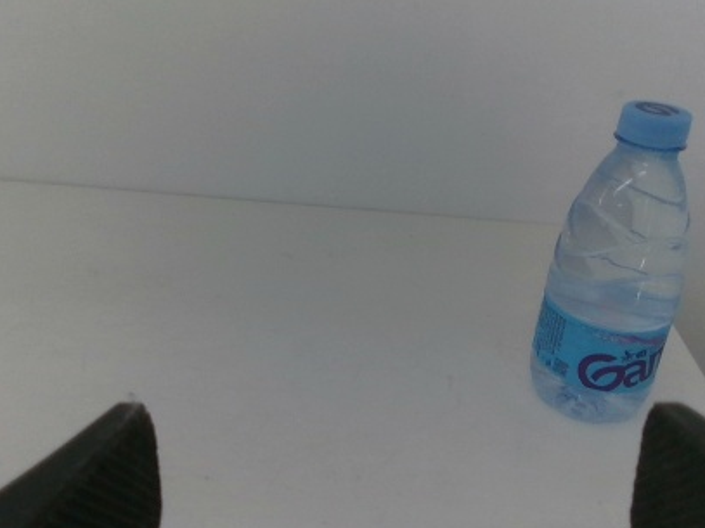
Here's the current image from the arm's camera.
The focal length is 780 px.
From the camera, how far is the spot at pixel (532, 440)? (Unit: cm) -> 40.2
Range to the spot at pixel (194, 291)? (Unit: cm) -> 50.4
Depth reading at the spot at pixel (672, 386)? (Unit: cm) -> 45.2
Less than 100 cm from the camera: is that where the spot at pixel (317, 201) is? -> Yep
